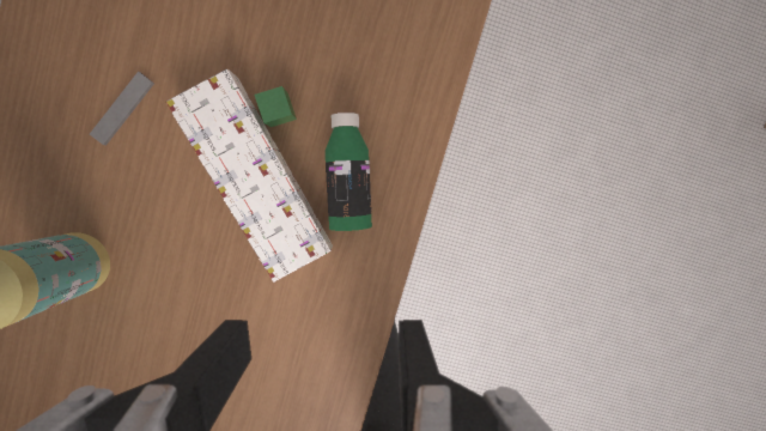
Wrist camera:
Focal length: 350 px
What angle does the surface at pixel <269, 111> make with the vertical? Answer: 90 deg
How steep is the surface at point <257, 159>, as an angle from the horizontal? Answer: 0 deg
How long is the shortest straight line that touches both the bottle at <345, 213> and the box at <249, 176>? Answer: 10 millimeters
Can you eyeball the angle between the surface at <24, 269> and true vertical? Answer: 0 deg
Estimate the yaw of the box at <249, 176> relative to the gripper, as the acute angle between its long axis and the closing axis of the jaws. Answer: 62 deg
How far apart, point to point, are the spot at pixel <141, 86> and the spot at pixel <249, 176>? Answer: 157 millimeters
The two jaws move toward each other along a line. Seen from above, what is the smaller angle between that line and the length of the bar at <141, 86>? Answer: 50 deg
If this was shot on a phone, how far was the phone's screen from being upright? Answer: 83 deg
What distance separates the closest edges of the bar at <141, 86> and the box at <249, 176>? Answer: 37 millimeters
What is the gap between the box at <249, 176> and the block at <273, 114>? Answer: 5 millimeters
